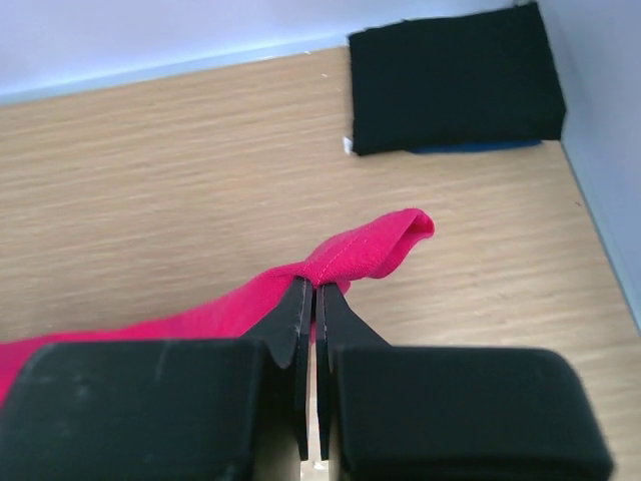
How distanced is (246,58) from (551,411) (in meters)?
0.703

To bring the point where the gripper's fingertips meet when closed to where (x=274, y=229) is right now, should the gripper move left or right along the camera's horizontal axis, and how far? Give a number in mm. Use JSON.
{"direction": "left", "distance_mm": 62}

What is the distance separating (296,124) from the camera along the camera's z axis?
0.594 metres

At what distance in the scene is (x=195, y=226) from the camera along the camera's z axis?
0.551 m

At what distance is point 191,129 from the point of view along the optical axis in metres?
0.605

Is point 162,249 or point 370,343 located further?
point 162,249

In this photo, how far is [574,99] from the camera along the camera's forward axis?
55.5 cm

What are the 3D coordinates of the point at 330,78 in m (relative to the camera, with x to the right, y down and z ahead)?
(0.013, -0.255, 0.618)

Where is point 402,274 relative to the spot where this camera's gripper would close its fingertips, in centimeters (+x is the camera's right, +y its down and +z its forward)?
(10.6, 2.6, 35.8)

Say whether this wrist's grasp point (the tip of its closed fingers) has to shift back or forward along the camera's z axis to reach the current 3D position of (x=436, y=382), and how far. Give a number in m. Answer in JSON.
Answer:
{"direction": "back", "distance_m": 0.116}

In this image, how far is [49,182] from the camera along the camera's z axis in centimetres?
59.2

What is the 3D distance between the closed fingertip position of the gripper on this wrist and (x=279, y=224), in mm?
399

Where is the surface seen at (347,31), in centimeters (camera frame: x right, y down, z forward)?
(4.1, -34.5, 64.6)

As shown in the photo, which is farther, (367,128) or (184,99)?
(184,99)

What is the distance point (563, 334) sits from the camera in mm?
469

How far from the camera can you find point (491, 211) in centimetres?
52.6

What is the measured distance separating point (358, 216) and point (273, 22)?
346 mm

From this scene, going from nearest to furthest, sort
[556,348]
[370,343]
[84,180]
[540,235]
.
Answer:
[370,343], [556,348], [540,235], [84,180]

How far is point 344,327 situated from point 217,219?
48.4 centimetres

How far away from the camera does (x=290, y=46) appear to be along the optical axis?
64.4 cm

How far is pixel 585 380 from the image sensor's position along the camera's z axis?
0.451 metres

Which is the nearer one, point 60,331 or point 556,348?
point 556,348

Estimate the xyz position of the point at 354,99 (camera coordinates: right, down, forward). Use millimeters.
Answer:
(46, -203, 567)

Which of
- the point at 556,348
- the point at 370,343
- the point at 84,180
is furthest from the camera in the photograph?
the point at 84,180

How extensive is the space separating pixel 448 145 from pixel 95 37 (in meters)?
0.553

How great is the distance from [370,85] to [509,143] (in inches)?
8.45

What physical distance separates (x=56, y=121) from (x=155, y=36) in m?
0.213
